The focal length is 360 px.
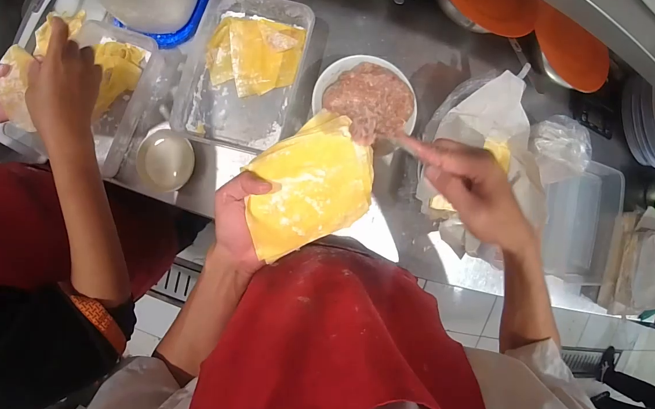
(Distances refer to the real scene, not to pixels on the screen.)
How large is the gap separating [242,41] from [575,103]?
669 mm

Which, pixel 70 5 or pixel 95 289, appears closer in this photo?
pixel 95 289

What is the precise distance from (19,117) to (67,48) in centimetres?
16.5

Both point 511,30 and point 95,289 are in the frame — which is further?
point 511,30

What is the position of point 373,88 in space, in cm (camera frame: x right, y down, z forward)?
(6.7, -16.5, 49.0)

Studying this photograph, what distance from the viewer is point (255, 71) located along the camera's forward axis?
0.518 m

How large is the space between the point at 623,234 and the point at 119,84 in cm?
102.7

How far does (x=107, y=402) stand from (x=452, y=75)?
0.657m

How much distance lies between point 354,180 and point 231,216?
12.5 centimetres

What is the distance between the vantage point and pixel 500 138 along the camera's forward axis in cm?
50.2

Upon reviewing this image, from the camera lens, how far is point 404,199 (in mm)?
566

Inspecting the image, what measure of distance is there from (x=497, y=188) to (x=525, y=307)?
146mm

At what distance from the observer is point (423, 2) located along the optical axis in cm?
60.3

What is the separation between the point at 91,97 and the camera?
285mm

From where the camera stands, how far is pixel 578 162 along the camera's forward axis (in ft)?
1.455

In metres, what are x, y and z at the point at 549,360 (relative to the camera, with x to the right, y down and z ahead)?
(0.243, 0.173, 0.308)

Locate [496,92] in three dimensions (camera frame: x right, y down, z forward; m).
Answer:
(0.243, -0.154, 0.451)

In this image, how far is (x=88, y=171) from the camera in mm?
285

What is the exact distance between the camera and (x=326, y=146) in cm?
33.8

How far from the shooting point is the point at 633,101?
0.553 metres
